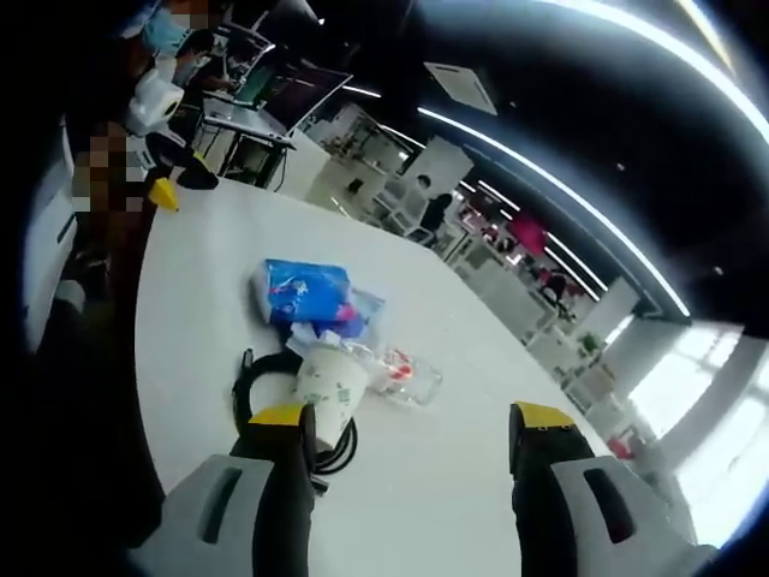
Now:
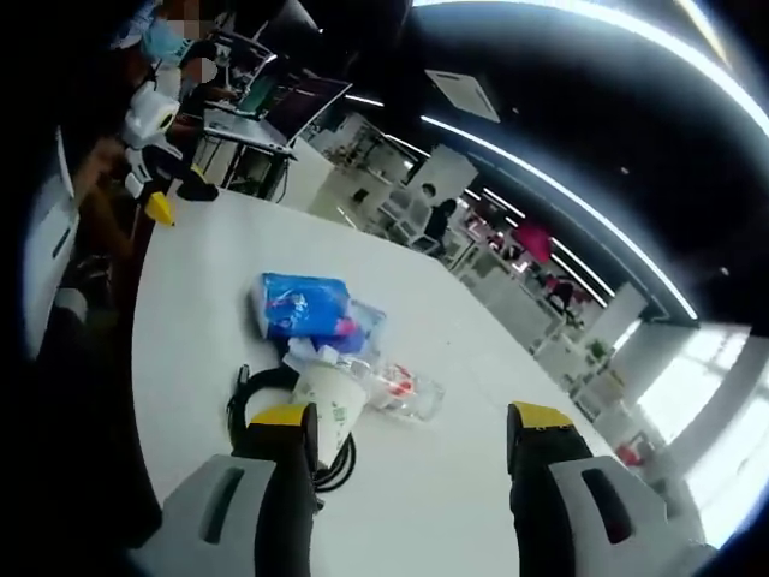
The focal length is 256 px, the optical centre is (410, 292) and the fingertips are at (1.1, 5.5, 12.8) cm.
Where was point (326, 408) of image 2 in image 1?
[331, 389]
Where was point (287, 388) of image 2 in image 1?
[291, 372]
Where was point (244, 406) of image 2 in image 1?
[248, 391]
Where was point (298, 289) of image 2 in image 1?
[300, 275]
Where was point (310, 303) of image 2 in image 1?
[311, 289]
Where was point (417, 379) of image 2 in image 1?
[416, 363]
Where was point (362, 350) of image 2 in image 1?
[361, 335]
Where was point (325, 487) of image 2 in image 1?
[328, 469]
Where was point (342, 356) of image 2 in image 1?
[343, 341]
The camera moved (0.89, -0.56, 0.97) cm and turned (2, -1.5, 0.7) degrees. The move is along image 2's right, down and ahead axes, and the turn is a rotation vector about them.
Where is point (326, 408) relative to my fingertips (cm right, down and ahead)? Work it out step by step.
Same point in image 1: (331, 389)
Lens distortion: too large to triangulate
Depth by eye ~ 18.8 cm
Right of the camera ~ -7.0 cm
Down from the camera ~ 9.6 cm
From the fingertips = (right, down, depth) - fingertips = (-7.0, 9.6, 18.8) - (1.1, 5.5, 12.8) = (-8.1, 4.1, 6.0) cm
Would the fingertips close on that exact spot? no
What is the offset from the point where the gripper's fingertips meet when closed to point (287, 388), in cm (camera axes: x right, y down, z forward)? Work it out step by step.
Same point in image 1: (291, 372)
Lens distortion: too large to triangulate
Depth by eye ~ 24.4 cm
Right of the camera ~ -13.5 cm
Down from the camera ~ 10.6 cm
From the fingertips = (right, down, depth) - fingertips = (-13.5, 10.6, 24.4) - (1.1, 5.5, 12.8) = (-14.6, 5.1, 11.6) cm
Would the fingertips close on that exact spot? no
